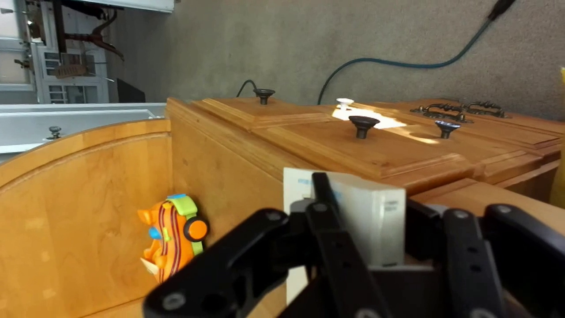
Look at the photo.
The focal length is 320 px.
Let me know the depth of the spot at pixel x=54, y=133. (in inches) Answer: Approx. 77.3 in.
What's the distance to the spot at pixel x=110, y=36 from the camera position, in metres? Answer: Approx. 5.795 m.
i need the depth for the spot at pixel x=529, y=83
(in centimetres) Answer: Approx. 72.3 cm.
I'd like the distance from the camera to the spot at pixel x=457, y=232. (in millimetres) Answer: Approx. 111 mm.
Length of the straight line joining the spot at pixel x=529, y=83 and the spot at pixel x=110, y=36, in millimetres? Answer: Approx. 6582 mm.
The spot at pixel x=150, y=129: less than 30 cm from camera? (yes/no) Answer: No.
